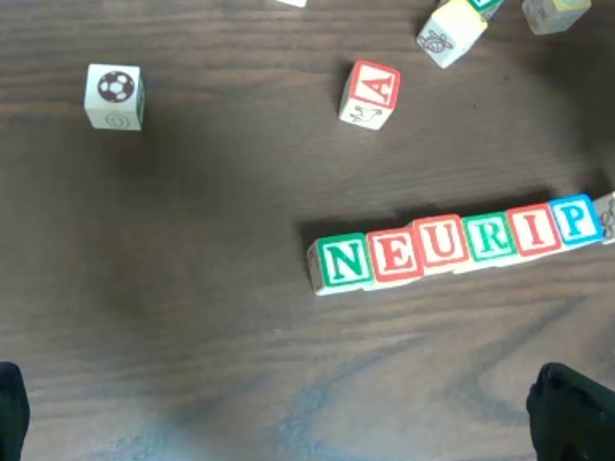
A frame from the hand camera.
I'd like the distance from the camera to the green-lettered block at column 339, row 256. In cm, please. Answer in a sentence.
The green-lettered block at column 339, row 256 is at a depth of 29.7 centimeters.
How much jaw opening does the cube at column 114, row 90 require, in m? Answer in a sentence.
The real width of the cube at column 114, row 90 is roughly 0.034 meters.
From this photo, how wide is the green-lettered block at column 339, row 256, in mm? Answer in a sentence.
The green-lettered block at column 339, row 256 is roughly 33 millimeters across.
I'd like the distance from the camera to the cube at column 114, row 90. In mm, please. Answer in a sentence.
In this image, the depth of the cube at column 114, row 90 is roughly 308 millimeters.
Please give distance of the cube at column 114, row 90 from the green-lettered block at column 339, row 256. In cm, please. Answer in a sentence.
A string stretched from the cube at column 114, row 90 to the green-lettered block at column 339, row 256 would measure 16.4 centimeters.
